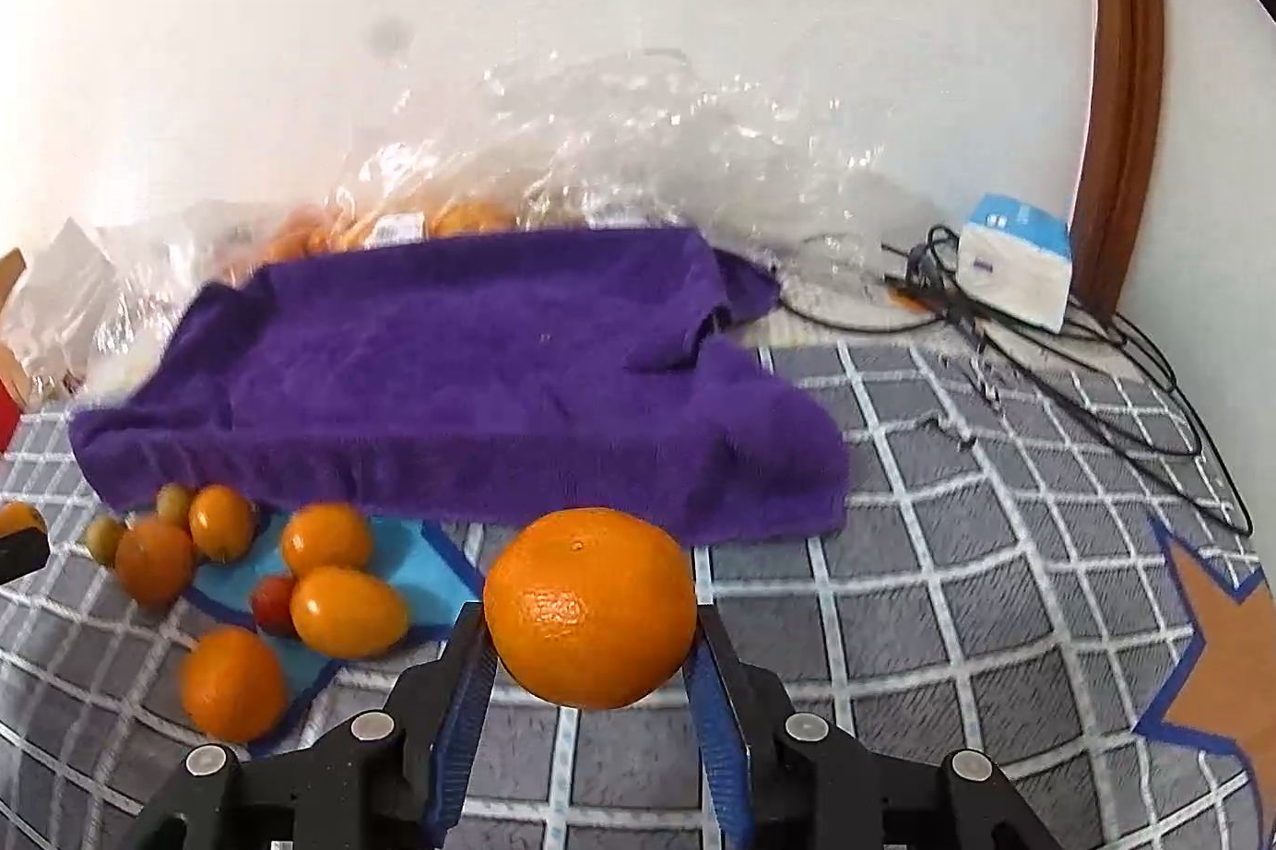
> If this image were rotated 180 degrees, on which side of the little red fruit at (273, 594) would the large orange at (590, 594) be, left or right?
Left.
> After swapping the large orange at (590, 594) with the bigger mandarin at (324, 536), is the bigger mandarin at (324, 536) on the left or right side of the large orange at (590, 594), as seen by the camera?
Right.
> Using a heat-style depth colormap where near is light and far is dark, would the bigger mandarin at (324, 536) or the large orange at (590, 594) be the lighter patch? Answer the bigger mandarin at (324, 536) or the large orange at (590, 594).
The large orange.
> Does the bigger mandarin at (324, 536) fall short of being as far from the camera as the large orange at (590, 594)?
No.
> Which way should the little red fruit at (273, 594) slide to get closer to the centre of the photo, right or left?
Right.
